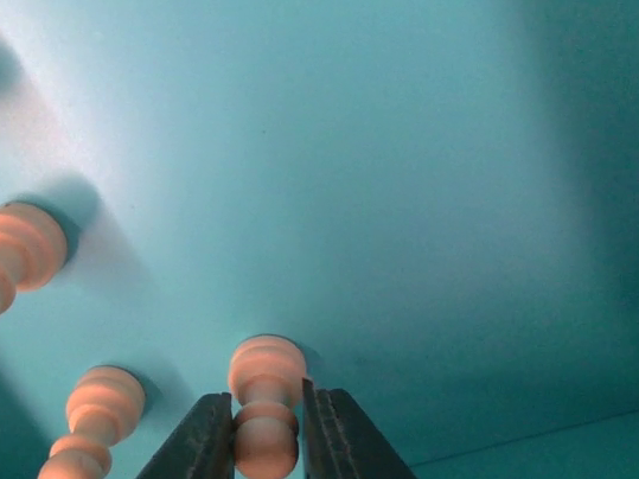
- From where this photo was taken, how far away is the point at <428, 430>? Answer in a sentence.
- I'd estimate 11.7 cm.
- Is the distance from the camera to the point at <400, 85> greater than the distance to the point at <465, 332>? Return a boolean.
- False
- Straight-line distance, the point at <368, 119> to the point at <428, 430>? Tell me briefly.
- Somewhere around 7.2 cm.
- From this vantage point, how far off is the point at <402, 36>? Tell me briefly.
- Around 8.5 cm.
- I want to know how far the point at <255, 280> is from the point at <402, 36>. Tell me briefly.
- Looks like 5.1 cm.
